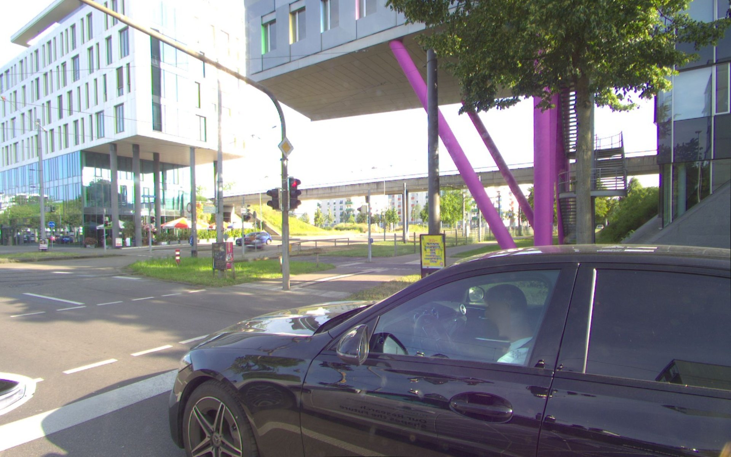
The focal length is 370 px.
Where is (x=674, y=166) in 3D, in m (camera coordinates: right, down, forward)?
(15.10, -3.22, 18.27)

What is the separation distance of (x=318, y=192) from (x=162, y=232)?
2156cm

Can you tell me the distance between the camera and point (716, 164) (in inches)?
698

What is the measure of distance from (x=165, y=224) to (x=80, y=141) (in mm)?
12709

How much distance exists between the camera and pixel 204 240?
45978mm

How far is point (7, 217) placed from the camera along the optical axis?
56.1m

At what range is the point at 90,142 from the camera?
41.5 m

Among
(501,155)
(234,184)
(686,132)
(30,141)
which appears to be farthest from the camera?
(234,184)

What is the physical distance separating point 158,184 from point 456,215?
4181 centimetres

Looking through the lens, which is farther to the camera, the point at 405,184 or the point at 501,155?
the point at 405,184

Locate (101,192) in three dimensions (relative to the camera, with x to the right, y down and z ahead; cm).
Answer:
(-3138, -485, 4436)

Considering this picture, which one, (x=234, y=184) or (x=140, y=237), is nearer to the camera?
(x=140, y=237)

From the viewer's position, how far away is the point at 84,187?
4275 cm

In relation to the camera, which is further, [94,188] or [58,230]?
[58,230]

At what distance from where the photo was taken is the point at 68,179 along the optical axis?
44.5m

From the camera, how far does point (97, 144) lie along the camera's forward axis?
40653 millimetres

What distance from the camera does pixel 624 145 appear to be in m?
22.1

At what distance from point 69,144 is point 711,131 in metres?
58.7

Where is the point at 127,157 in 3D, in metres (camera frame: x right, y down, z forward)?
(-29.82, -9.34, 46.79)

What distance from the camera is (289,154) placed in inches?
406

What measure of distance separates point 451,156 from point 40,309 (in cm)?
1757

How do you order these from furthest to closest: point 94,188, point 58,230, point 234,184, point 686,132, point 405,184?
1. point 234,184
2. point 58,230
3. point 94,188
4. point 405,184
5. point 686,132

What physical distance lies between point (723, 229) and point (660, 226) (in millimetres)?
5678
